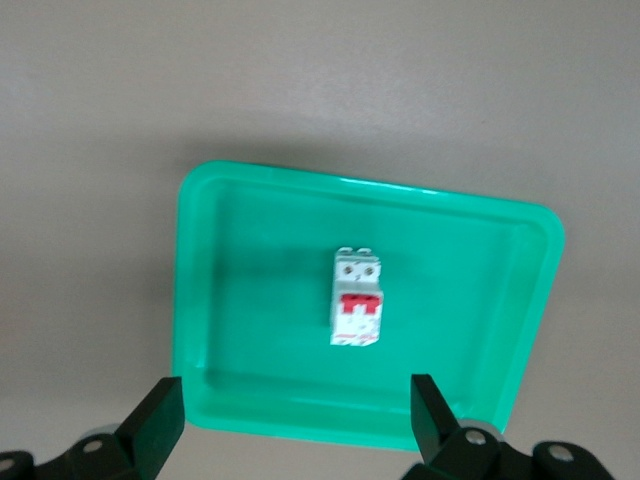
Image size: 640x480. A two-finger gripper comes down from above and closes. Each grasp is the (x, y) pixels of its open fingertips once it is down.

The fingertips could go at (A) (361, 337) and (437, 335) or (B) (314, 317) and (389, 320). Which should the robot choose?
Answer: B

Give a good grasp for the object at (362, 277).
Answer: [[321, 295], [388, 298]]

